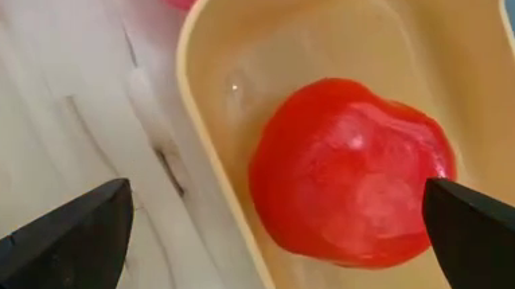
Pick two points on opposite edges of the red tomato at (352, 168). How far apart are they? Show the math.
True span ~ 6.5 cm
Edge pixels: (319, 258), (379, 98)
Span in the image = sqrt((379 - 319)**2 + (258 - 98)**2) = 171 px
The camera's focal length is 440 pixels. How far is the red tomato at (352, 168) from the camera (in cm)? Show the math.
Distance = focal length * true span / span in the image = 440 * 6.5 / 171 = 16.7 cm
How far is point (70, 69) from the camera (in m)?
0.19
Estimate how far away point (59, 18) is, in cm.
19.2
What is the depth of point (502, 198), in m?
0.22
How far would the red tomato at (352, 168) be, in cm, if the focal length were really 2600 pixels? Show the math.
Distance = focal length * true span / span in the image = 2600 * 6.5 / 171 = 98.8 cm
